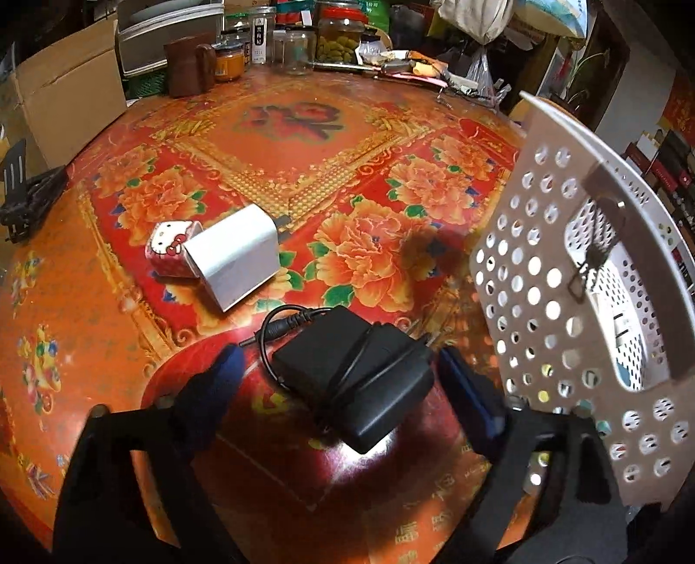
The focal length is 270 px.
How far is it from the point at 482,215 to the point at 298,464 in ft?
0.906

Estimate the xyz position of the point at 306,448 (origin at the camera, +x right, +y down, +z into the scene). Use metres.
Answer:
(-0.019, 0.094, 0.122)

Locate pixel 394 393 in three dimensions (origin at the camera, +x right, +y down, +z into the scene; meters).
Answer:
(0.022, 0.049, 0.102)

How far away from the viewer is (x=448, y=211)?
0.801ft

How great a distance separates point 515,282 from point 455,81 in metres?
0.701

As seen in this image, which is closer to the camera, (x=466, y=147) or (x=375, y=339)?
(x=375, y=339)

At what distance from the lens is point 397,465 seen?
121mm

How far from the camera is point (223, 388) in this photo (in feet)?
0.287

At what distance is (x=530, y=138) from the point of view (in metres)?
0.103

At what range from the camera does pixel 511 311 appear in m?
0.136

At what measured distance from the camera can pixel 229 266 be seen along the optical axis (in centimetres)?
12.7

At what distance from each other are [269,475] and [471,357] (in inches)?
5.84

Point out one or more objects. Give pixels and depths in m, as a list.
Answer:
- black adapter (354, 381): 0.104 m
- counter (130, 347): 0.134 m

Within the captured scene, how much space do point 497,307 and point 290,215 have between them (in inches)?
6.70

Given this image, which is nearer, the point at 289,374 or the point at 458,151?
the point at 289,374

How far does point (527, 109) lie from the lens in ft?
1.855

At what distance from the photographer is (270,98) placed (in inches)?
13.86

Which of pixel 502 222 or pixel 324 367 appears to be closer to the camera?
pixel 324 367
